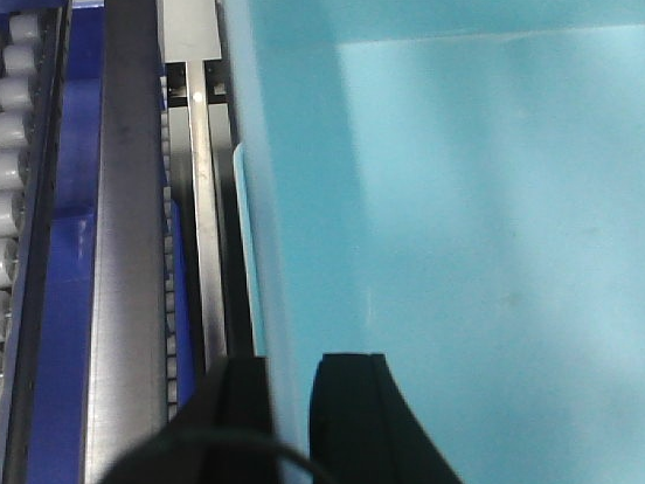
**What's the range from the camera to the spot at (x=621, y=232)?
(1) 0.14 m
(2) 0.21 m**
(2) 0.21 m

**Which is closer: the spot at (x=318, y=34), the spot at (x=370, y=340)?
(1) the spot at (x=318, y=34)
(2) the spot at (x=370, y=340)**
(2) the spot at (x=370, y=340)

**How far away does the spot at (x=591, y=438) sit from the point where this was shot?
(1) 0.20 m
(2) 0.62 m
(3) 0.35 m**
(1) 0.20 m

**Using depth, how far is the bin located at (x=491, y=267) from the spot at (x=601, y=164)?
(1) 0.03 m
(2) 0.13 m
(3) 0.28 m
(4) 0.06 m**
(4) 0.06 m

